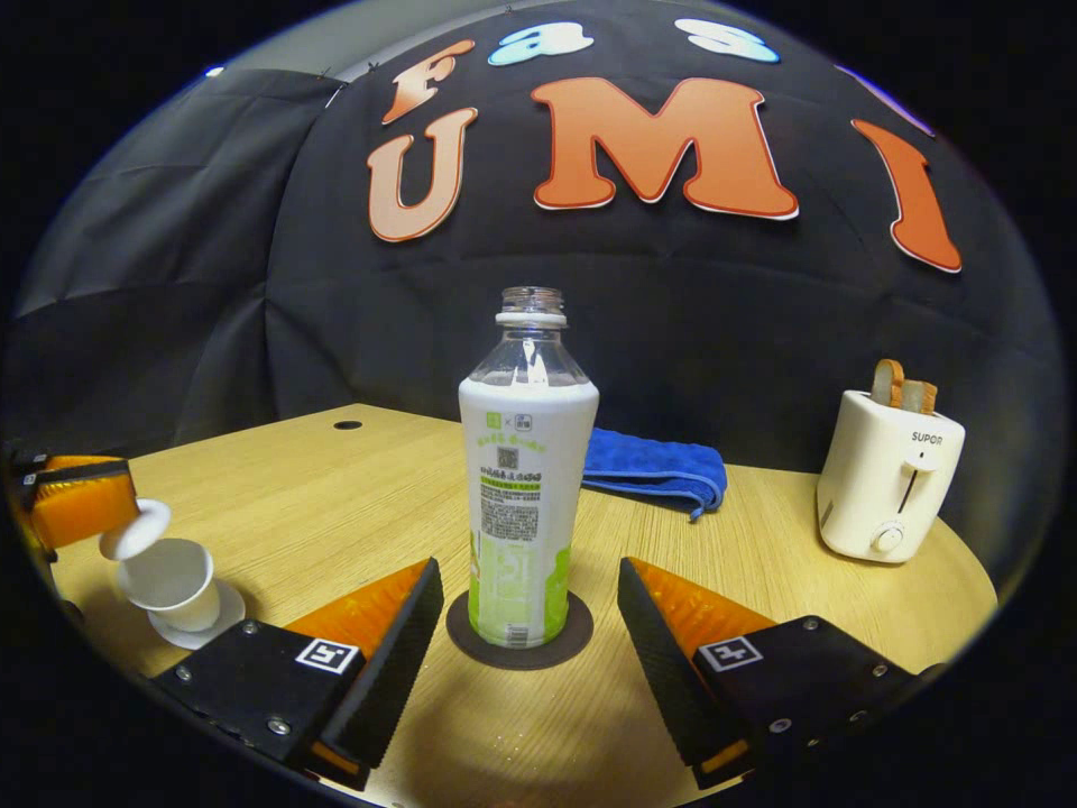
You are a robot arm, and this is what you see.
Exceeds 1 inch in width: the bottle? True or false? True.
